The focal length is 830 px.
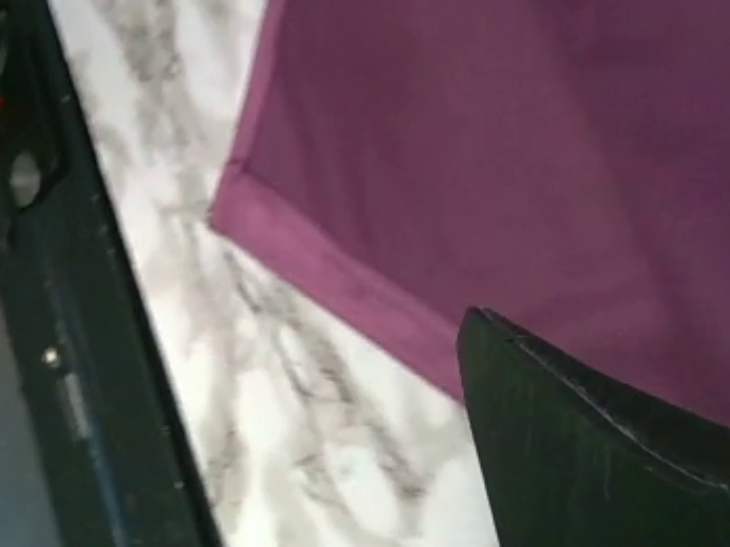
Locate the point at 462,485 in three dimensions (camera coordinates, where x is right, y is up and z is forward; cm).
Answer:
(3.1, -6.9, 28.0)

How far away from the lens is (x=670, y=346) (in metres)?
0.23

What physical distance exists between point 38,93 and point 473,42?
0.27m

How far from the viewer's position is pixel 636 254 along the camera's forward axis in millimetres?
233

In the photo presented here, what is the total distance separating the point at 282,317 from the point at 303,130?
0.07m

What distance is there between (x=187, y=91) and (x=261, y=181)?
0.07 m

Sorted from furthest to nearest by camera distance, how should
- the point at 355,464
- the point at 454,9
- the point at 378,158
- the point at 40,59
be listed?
the point at 40,59
the point at 355,464
the point at 378,158
the point at 454,9

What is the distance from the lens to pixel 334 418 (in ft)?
1.03

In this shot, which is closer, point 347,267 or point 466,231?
point 466,231

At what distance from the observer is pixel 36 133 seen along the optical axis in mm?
431

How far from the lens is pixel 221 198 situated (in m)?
0.34

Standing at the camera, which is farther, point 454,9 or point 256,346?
point 256,346

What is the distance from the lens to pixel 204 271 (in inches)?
14.01

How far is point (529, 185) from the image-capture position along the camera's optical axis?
250 mm

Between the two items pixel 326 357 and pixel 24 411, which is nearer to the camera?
pixel 326 357

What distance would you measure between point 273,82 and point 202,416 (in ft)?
0.50

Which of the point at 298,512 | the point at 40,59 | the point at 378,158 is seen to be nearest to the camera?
the point at 378,158

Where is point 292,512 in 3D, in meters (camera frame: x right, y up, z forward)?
(-0.029, -0.095, 0.333)

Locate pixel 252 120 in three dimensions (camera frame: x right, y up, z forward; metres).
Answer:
(-0.045, 0.061, 0.323)

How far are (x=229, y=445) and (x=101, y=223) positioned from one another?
0.14 meters

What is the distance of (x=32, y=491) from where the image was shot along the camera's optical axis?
0.47 m

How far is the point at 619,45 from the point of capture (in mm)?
229

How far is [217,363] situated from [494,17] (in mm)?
187
